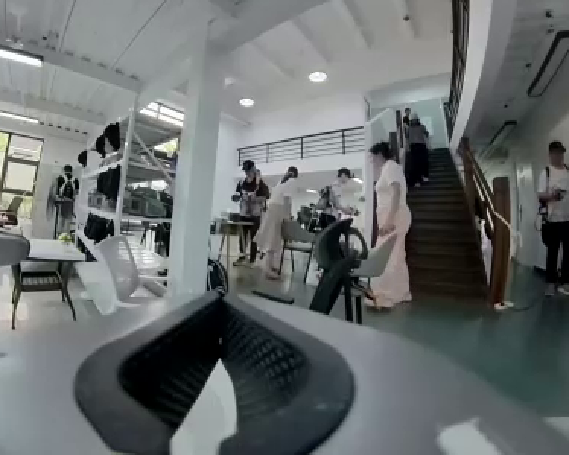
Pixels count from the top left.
Prompt: Estimate, in the real 3D scene, the distance from point <175, 66> to point <388, 184>. No need to be exact.
Response: 8 ft

Prompt: Depth estimate for point <270, 283>, please. No need to be exact.
Response: 9 ft

Prompt: Distance, point <270, 283> to point <92, 40>? No need to be exact.
Response: 12 ft

Prompt: If you measured straight from point <41, 15> to point <206, 209> with a ruler, what would you get? No need to be exact.
Response: 9 ft

Prompt: Which one is deeper in the image, point <190, 210> or point <388, 184>?
Response: point <388, 184>

Prompt: Camera distance of point <175, 66>? No need to be exact.
Response: 6 ft

Prompt: Which sits further from the lens, point <41, 15> or point <92, 40>?
Response: point <92, 40>

Prompt: Estimate depth: point <206, 209>. No need to be exact.
Response: 6 ft

